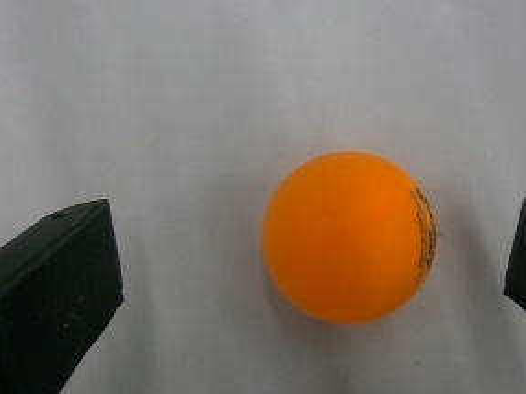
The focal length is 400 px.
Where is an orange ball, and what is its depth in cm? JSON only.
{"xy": [348, 223], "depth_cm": 8.1}
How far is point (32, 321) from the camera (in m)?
0.063
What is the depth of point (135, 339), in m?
0.120
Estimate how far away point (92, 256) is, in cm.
8.0
